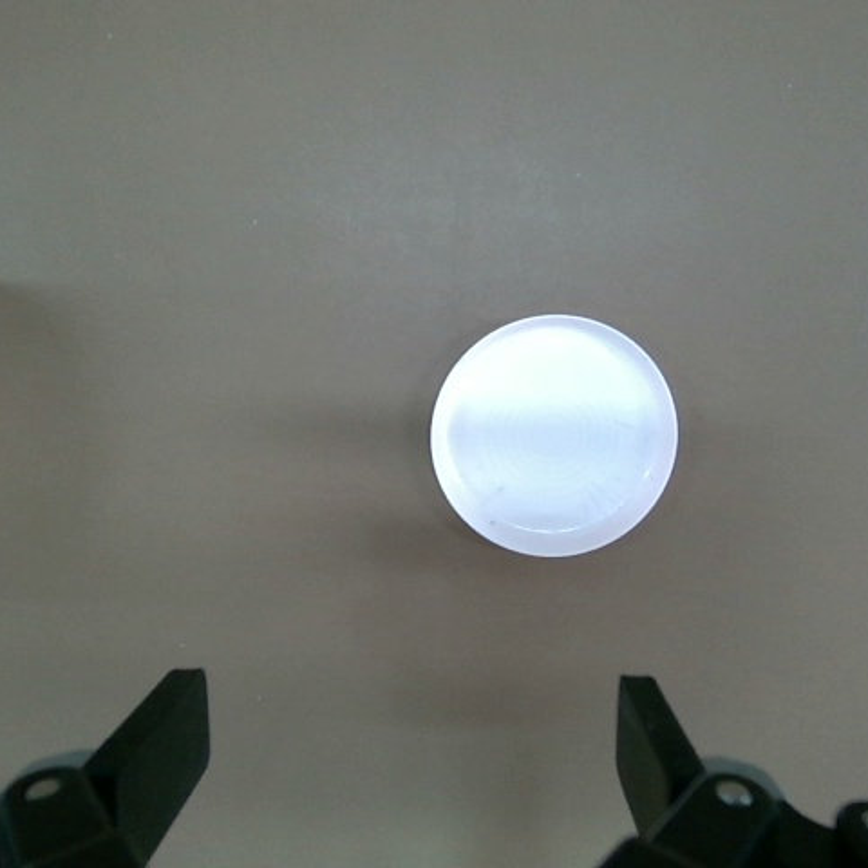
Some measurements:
(1) Report the depth value at the white plate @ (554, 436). In inches, please. A rough figure will do. Return JSON.
Solution: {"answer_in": 21}
(2) Which way should the end effector shift to line up with the white plate, left or right? Return JSON.
Solution: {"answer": "right"}
